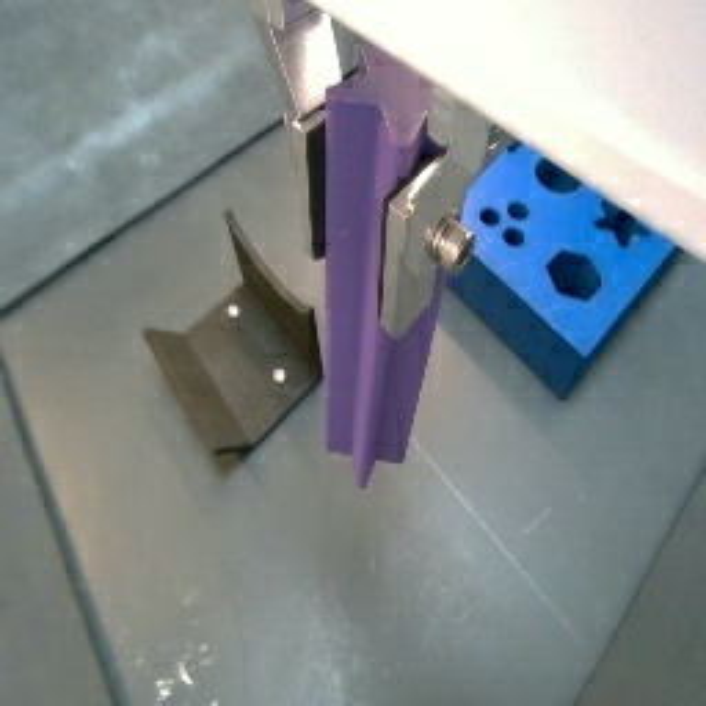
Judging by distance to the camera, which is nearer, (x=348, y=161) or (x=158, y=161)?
(x=348, y=161)

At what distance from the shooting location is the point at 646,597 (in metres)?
0.281

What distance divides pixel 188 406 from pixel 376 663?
7.74 inches

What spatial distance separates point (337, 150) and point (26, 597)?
31.7 cm

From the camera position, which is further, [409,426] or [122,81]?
[122,81]

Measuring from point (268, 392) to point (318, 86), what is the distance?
0.265 metres

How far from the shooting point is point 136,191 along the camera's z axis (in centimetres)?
48.9

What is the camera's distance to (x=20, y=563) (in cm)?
30.1

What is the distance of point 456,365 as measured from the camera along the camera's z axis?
0.381m

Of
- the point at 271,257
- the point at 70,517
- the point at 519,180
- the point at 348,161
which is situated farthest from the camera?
the point at 271,257

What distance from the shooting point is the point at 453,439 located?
13.81 inches

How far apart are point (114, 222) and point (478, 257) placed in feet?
1.290

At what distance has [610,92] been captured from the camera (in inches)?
2.36

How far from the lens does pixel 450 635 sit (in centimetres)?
28.9

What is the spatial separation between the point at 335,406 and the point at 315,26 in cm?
11.8

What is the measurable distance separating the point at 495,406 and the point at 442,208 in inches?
11.04

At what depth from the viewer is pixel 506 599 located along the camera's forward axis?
29.6cm

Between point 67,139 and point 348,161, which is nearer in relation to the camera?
point 348,161

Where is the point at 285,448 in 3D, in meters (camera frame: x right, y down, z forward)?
(-0.049, 0.059, 0.357)

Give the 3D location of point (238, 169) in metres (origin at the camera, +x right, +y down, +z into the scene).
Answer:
(-0.130, -0.167, 0.522)

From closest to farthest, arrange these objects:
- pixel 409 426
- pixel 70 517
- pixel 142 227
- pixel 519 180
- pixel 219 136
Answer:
pixel 409 426 < pixel 70 517 < pixel 519 180 < pixel 142 227 < pixel 219 136

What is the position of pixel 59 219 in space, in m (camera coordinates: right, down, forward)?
(-0.309, -0.108, 0.460)

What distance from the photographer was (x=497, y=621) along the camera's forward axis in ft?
0.953
